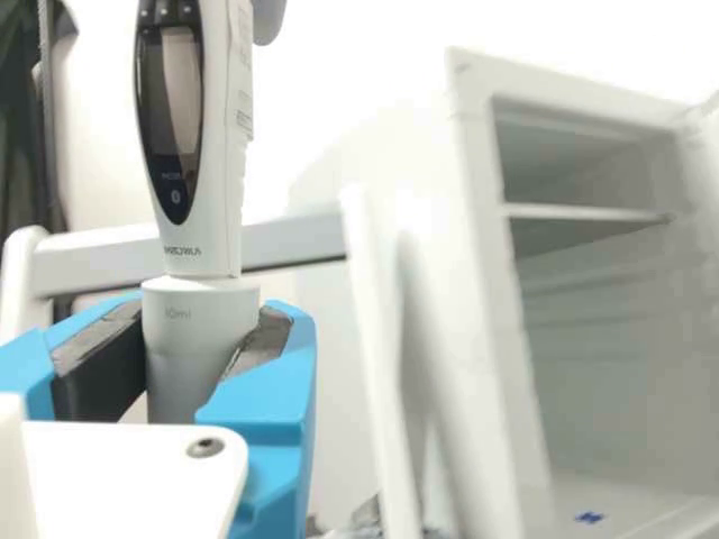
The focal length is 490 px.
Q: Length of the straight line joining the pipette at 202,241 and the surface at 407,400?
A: ~35 cm
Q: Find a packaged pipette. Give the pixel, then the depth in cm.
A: This photo doesn't show any packaged pipette.
